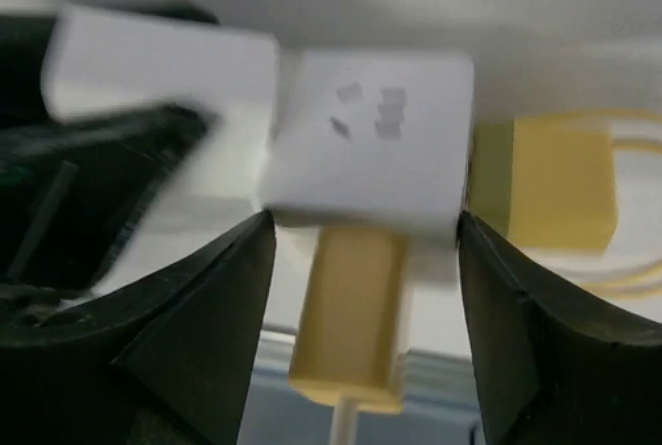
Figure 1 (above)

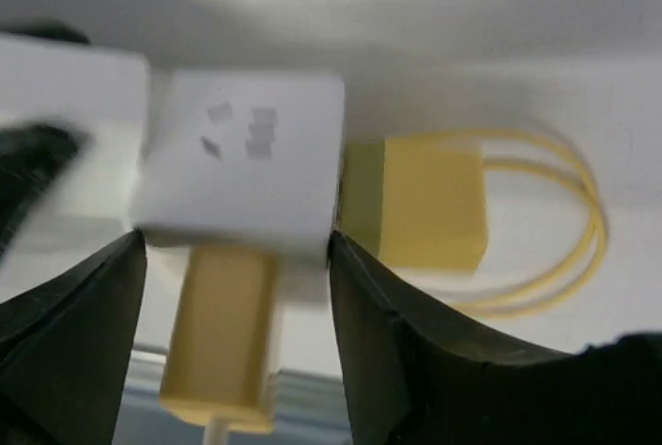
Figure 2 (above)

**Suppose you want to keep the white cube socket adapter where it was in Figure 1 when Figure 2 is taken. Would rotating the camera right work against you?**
Yes

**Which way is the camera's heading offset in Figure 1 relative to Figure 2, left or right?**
Left

